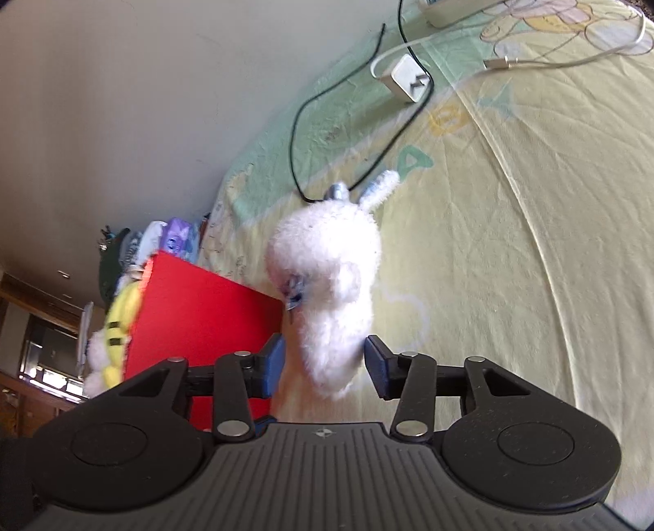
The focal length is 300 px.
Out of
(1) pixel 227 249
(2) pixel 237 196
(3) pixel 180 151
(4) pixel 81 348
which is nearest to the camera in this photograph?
(1) pixel 227 249

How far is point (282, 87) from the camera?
20.16 inches

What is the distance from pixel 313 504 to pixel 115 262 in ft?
3.073

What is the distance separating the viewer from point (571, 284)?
0.113m

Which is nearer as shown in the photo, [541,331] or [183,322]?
[541,331]

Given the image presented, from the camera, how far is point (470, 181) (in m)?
0.183

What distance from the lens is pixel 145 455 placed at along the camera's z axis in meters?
0.041

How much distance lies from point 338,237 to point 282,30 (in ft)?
1.507

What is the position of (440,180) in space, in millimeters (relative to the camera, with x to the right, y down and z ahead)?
(83, -61, 203)

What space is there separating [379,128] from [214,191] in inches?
24.33

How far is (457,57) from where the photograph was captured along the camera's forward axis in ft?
0.760

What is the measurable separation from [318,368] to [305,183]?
25.8 cm

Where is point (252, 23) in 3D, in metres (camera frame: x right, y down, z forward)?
(-0.124, -0.415, 0.389)

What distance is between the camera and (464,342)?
149 millimetres

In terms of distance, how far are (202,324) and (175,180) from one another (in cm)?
66.8

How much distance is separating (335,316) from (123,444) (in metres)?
0.120

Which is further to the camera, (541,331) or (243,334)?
(243,334)

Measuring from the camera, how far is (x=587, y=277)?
107 mm

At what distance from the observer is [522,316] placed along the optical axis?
0.423 feet

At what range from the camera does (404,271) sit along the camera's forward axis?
19.9 cm

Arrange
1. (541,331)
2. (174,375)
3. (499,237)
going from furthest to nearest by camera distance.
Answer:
(499,237) → (541,331) → (174,375)

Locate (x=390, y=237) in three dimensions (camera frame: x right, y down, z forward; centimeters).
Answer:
(4.8, -2.0, 22.1)

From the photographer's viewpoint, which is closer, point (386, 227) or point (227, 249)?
point (386, 227)
